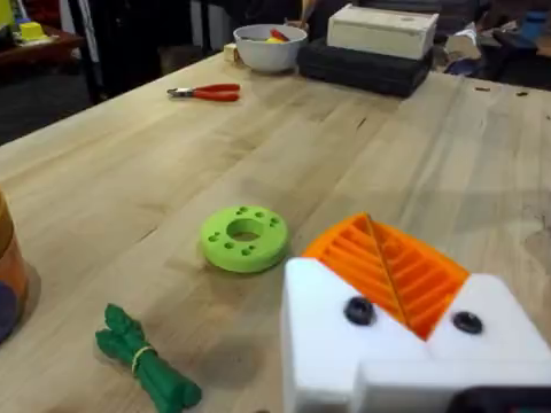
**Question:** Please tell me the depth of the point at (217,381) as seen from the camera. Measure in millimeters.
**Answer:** Looking through the camera, the point at (217,381) is about 308 millimeters away.

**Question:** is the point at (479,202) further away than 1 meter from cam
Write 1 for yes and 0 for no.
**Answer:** 0

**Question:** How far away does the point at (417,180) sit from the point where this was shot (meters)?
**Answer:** The estimated depth of the point at (417,180) from the camera is 0.551 meters.

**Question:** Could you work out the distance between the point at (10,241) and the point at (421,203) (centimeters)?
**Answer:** Measured in 3D, the distance from the point at (10,241) to the point at (421,203) is 42.7 centimeters.

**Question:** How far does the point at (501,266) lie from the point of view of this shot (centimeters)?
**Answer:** The estimated depth of the point at (501,266) from the camera is 42.3 centimeters.

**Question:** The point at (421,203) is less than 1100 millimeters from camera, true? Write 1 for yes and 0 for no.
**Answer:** 1

